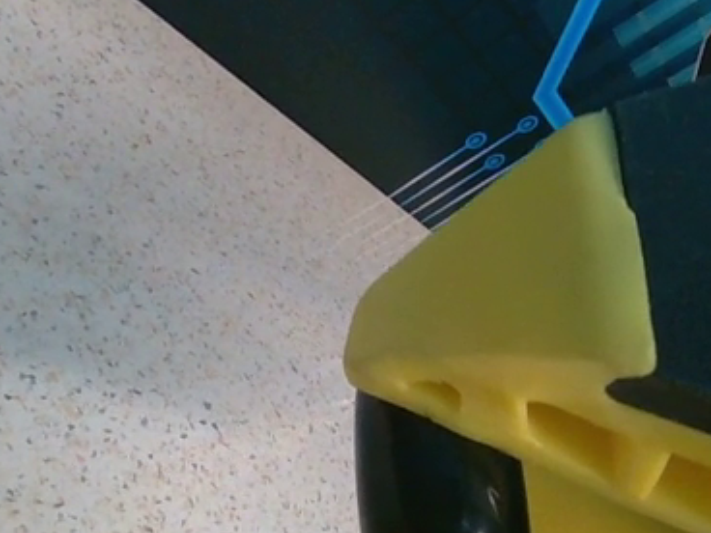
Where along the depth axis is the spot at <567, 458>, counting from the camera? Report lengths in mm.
The spot at <567, 458> sits about 79 millimeters away.
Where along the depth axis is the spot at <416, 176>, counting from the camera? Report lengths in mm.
The spot at <416, 176> sits about 630 millimeters away.
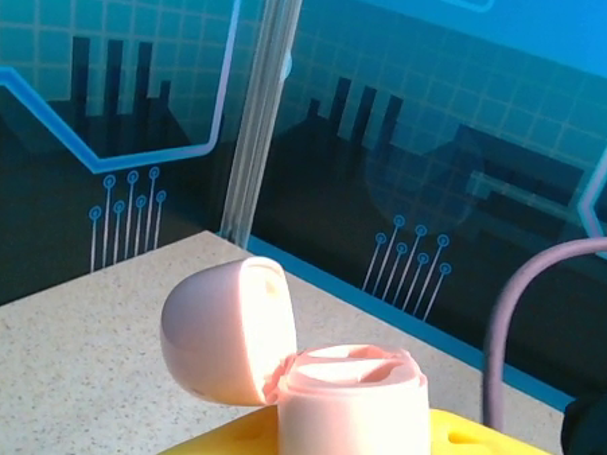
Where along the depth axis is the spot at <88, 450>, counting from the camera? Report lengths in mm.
The spot at <88, 450> sits about 462 millimeters away.
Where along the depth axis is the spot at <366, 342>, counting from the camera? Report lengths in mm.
The spot at <366, 342> sits about 704 millimeters away.
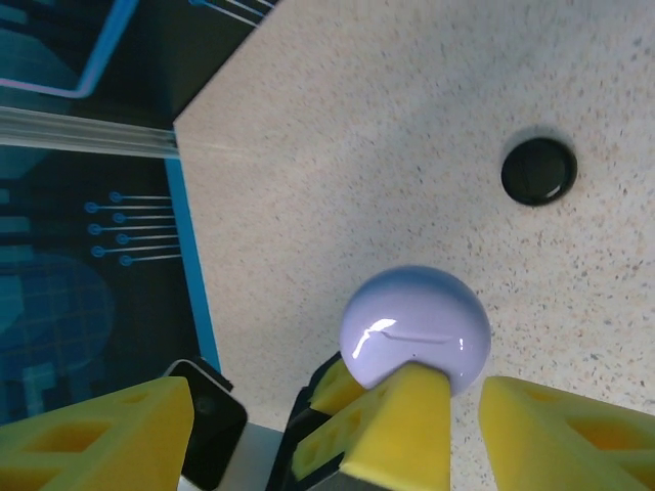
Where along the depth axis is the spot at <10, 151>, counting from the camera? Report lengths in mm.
The spot at <10, 151> sits about 588 millimeters away.
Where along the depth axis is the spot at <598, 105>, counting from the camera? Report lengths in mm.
The spot at <598, 105> sits about 265 millimeters away.
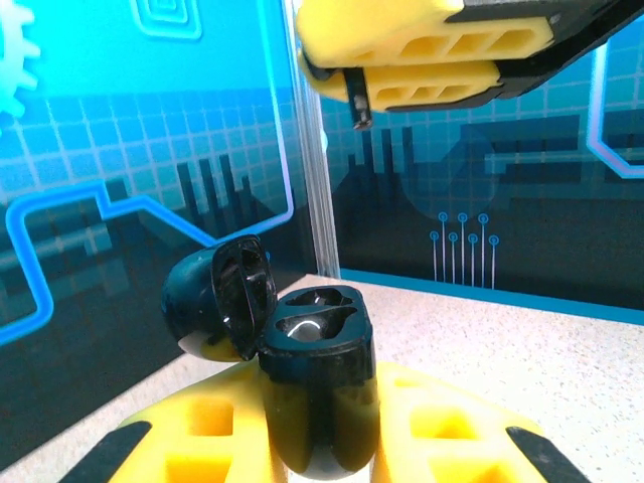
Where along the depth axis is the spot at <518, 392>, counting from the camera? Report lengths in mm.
The spot at <518, 392> sits about 456 millimeters away.
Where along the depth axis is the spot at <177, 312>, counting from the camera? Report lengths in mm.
The spot at <177, 312> sits about 72 millimeters away.
